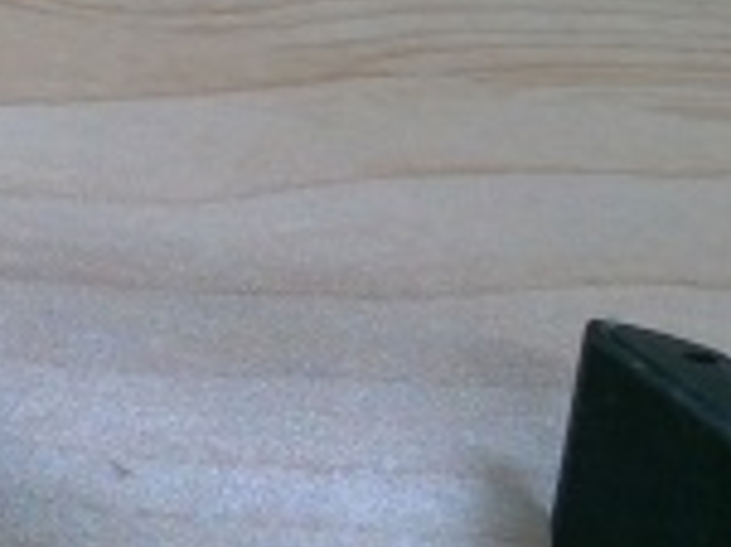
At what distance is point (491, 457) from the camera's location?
0.377ft

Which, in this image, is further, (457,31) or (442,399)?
(457,31)

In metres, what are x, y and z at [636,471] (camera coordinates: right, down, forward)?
(0.020, 0.016, 0.087)

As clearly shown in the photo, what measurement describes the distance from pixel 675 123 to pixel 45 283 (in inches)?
3.22

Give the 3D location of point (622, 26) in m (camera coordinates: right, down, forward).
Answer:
(0.033, -0.032, 0.153)

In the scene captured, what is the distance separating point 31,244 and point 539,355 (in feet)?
0.192

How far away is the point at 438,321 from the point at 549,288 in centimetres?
1.4

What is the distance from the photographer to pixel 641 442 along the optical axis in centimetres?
8.7

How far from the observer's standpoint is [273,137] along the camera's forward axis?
0.132m

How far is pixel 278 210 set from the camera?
12.6cm

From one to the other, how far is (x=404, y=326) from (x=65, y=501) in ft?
0.139

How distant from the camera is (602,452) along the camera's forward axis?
0.301ft

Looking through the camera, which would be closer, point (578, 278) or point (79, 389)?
point (79, 389)

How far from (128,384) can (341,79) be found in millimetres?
51

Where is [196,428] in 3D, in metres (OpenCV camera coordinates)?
(-0.018, 0.016, 0.110)

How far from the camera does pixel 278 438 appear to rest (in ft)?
0.364

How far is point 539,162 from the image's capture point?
138 millimetres

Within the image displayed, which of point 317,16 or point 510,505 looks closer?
point 510,505

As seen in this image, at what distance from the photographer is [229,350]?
11.5 centimetres

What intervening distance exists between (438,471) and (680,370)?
0.032 metres

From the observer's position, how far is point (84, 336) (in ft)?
0.369
